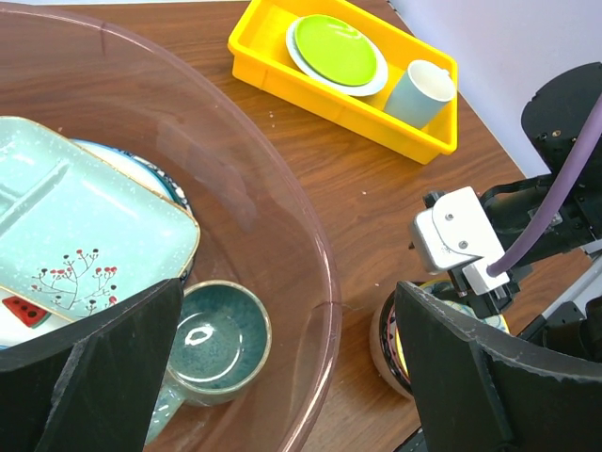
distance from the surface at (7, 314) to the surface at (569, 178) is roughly 38.4 centimeters
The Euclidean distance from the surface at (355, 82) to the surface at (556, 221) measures 41.5 centimeters.
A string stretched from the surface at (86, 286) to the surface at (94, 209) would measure 7.3 centimeters.
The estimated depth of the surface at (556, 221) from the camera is 25.5 centimeters.
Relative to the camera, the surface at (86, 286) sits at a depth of 30.8 centimeters.
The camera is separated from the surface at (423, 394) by 11.3 centimeters.
